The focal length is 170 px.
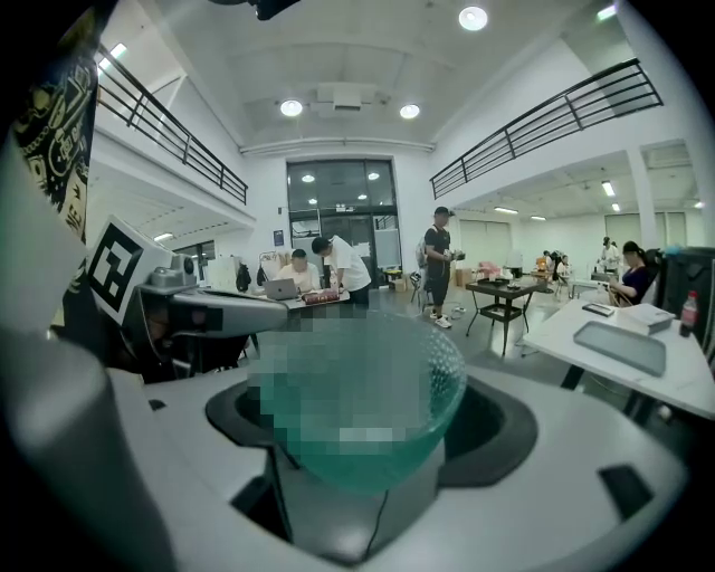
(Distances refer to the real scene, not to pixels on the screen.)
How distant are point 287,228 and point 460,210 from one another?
5.556m

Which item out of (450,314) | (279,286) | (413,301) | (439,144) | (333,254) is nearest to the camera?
(279,286)

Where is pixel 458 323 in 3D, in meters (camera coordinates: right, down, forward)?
(1.422, 0.590, 2.258)

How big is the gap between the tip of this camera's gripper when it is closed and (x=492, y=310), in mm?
2264

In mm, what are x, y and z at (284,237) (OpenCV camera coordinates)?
(-2228, -1323, 4520)

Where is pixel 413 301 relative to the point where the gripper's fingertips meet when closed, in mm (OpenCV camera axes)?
(1187, 349, 3623)

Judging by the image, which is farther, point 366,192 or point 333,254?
point 366,192

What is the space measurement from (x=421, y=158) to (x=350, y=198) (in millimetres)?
3020

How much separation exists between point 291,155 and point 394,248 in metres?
4.487

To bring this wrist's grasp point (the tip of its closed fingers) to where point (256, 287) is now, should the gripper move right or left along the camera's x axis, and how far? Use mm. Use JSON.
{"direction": "left", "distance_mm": 3028}

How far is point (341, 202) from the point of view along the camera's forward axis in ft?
16.580

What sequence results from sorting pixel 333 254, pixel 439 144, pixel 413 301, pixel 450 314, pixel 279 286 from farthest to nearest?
pixel 439 144, pixel 413 301, pixel 450 314, pixel 333 254, pixel 279 286

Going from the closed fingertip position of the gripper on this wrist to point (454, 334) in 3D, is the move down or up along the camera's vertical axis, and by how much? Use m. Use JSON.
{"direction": "down", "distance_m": 0.603}

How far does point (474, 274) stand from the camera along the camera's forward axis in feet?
18.100

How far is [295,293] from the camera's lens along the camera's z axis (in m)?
1.514

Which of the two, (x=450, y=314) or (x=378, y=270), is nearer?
(x=450, y=314)

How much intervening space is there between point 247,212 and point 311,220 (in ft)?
6.058

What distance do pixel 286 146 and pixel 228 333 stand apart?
6027 millimetres

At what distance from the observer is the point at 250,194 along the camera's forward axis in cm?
414.5

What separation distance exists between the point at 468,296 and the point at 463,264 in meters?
2.524

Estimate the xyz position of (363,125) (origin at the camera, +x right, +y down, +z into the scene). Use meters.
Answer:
(0.049, -4.472, 3.759)

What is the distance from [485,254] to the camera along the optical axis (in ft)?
18.576

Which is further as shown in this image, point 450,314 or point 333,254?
point 450,314

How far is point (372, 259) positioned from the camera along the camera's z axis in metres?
5.466

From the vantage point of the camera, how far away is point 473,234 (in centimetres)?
551.6

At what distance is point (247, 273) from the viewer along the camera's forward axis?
4.184 m

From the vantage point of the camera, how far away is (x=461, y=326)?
2.127 m
